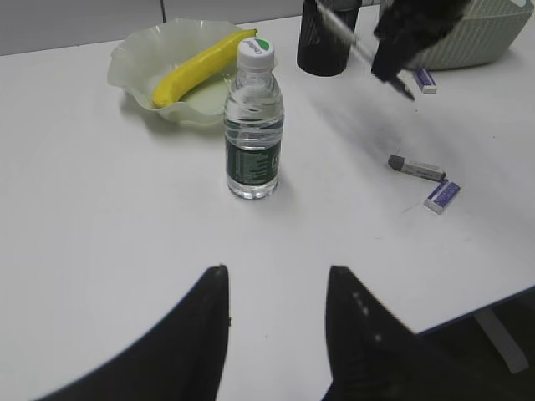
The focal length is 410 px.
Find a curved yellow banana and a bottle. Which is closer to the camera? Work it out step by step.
Curved yellow banana: at (218, 56), depth ~ 54.7 cm
Bottle: at (253, 106), depth ~ 36.3 cm
Depths: 36.3 < 54.7
Closer: bottle
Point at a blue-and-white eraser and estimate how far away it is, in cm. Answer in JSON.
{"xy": [443, 195], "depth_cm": 45.9}
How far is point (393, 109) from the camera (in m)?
0.572
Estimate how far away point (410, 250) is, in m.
0.421
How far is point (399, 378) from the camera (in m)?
0.067
